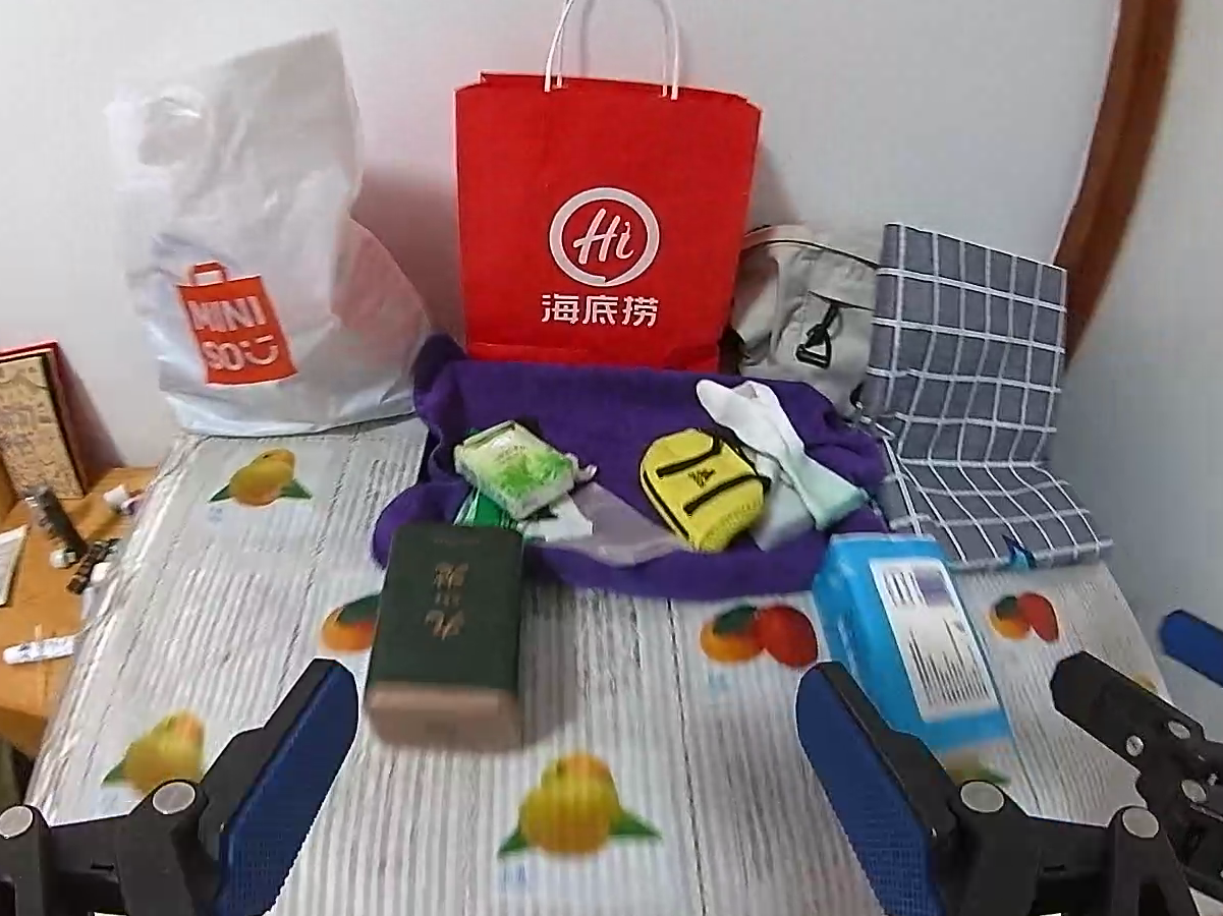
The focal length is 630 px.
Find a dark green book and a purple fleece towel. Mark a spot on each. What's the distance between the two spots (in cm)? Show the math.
Dark green book: at (444, 631), depth ~ 31.6 cm
Purple fleece towel: at (588, 402), depth ~ 53.8 cm
Offset across the image ~ 17.1 cm
Depth offset = 53.8 - 31.6 = 22.2 cm
Distance = sqrt(offset across the image**2 + depth offset**2) = sqrt(17.1**2 + 22.2**2) = 28.0 cm
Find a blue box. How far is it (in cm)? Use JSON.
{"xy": [912, 637], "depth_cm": 33.4}
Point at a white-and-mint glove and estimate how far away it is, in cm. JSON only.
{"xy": [780, 444], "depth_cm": 42.8}
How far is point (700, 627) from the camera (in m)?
0.402
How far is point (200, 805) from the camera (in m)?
0.067
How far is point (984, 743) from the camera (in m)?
0.289
